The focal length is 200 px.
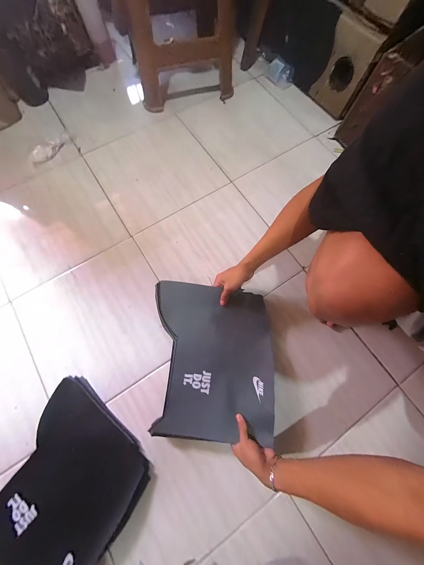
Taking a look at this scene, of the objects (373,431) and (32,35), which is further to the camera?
(32,35)

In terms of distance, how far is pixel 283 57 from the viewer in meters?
0.766

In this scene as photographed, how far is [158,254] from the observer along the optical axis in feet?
1.973

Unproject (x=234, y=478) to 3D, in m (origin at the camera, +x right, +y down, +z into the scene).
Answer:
(0.056, 0.485, 0.482)

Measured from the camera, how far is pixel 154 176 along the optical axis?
0.696 metres

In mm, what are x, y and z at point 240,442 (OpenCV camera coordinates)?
(62, 346, 422)

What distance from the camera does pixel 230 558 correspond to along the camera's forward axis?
0.422 meters

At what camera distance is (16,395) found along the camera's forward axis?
51.0 centimetres

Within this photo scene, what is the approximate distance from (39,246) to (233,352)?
70.9 centimetres

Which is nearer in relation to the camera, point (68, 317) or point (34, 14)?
point (68, 317)

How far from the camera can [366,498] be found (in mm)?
258

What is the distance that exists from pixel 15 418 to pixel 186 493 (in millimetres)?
458

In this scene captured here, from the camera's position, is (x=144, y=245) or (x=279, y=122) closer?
(x=144, y=245)

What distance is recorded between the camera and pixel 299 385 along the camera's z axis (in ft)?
1.707

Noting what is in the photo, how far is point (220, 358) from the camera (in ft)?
1.703

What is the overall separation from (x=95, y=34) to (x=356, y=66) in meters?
0.959

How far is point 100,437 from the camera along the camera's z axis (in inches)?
21.33

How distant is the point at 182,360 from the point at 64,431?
0.398m

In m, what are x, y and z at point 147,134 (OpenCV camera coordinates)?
(-0.244, -0.560, 0.738)

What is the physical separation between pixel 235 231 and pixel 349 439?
25.33 inches

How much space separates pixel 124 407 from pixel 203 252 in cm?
47.6
